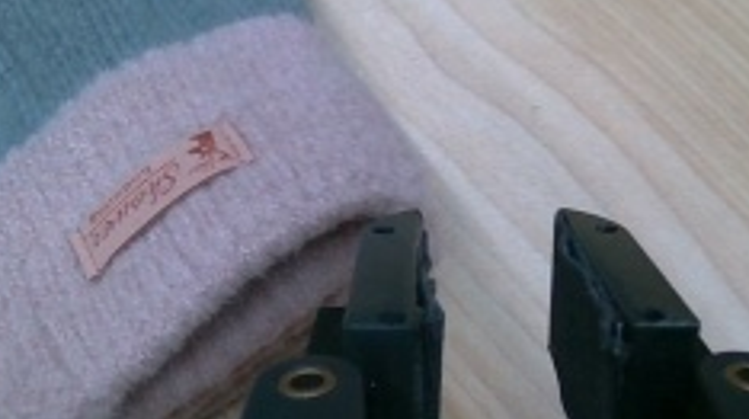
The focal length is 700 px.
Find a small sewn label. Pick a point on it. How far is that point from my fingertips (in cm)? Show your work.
Where the fingertips would meet: at (486, 260), depth ~ 11.2 cm
Small sewn label: at (212, 151), depth ~ 11.1 cm
Ahead = object depth - fingertip depth = 11.1 - 11.2 = -0.1 cm
Right of the fingertips ~ -4.4 cm
Down from the fingertips ~ -1.7 cm
Distance = sqrt(ahead**2 + right**2 + down**2) = sqrt((-0.1)**2 + (-4.4)**2 + (-1.7)**2) = 4.7 cm
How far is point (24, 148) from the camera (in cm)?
11.8
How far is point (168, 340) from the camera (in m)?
0.101
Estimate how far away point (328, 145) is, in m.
0.114
